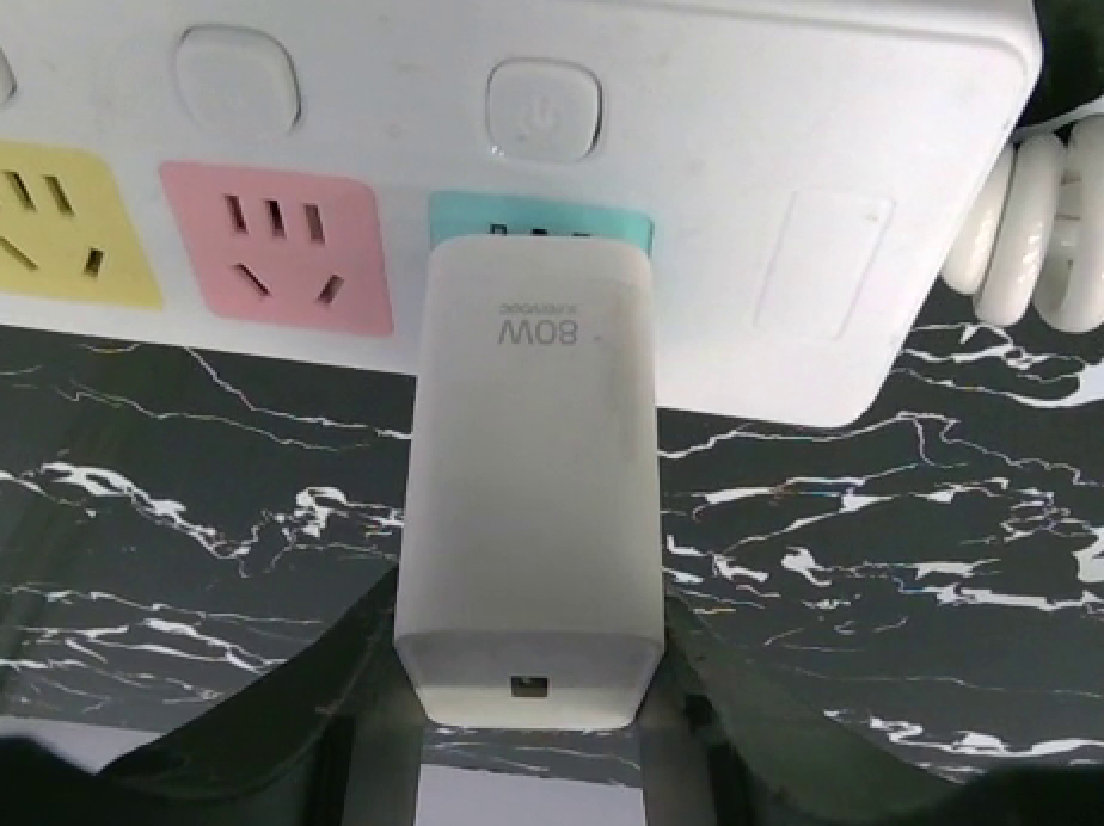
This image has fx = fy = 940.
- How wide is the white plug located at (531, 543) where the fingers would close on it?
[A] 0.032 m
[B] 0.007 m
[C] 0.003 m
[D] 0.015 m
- A
